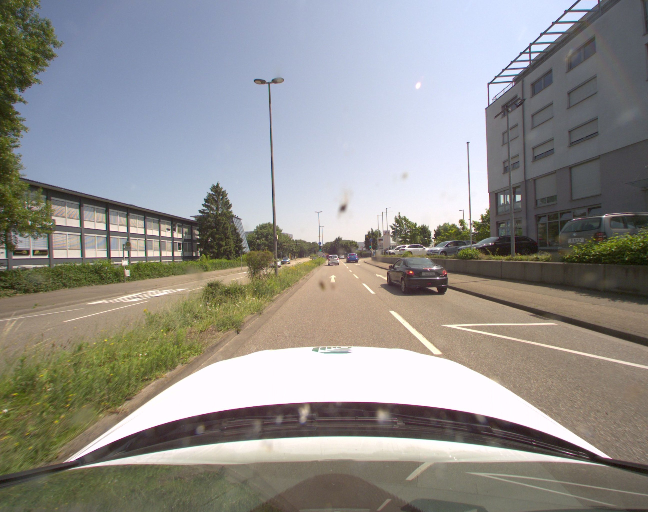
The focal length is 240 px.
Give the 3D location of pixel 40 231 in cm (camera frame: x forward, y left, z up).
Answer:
(1311, 1560, 124)

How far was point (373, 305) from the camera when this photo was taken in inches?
283

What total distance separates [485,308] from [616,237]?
4.80 meters

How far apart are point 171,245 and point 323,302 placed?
46833 millimetres

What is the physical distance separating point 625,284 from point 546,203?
18.9 m

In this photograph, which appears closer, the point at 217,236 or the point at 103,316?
the point at 103,316

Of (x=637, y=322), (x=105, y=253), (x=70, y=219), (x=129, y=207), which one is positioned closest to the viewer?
(x=637, y=322)

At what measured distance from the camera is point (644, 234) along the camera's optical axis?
21.3 feet

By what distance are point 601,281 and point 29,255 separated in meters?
40.8

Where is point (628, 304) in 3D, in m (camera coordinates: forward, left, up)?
(5.91, -7.30, -1.20)

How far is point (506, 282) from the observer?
33.3 ft

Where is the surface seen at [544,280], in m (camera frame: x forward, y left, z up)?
(9.23, -8.22, -0.99)

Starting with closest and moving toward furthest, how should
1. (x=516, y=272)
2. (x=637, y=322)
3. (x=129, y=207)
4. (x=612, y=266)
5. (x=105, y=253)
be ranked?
(x=637, y=322) < (x=612, y=266) < (x=516, y=272) < (x=105, y=253) < (x=129, y=207)

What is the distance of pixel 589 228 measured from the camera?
330 inches

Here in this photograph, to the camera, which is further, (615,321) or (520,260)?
(520,260)

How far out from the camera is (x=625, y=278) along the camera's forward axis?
6721mm

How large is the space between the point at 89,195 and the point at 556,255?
43551 millimetres

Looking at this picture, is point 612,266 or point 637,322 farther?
point 612,266

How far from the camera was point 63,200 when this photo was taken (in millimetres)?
26845

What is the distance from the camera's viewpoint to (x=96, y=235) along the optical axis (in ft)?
99.8

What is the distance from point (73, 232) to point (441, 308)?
3877cm

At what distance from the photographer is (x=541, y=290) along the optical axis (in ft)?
27.0

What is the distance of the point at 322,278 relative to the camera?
1621 centimetres
